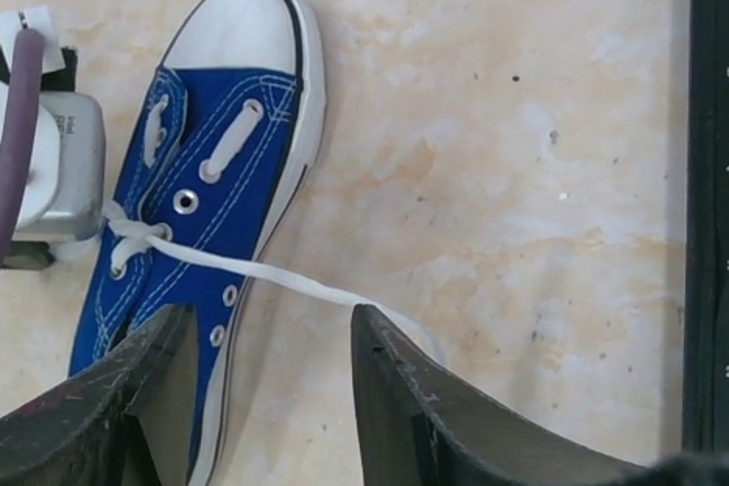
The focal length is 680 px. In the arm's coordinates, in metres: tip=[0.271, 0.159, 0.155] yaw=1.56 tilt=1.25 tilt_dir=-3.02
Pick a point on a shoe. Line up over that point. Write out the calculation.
Shoe: at (229, 126)
Spot straight below the gripper: (398, 389)
Offset right in the picture ~ -0.051 m
Offset up in the picture ~ 0.097 m
Picture right, in the arm's axes = (cos(yaw), sin(yaw)) = (cos(1.56), sin(1.56)) = (0.011, 1.000)
Picture up, in the arm's axes = (-sin(yaw), cos(yaw)) = (-1.000, 0.011)
Move = offset right * picture right + offset up * picture up = -0.051 * (0.011, 1.000) + 0.097 * (-1.000, 0.011) = (-0.098, -0.050) m
Goal = tip + move = (0.271, 0.159) + (-0.098, -0.050) = (0.173, 0.109) m
Length of the move = sqrt((-0.098)**2 + (-0.050)**2) = 0.110 m
Already lined up (within 0.02 m)? 0.110 >= 0.02, so no
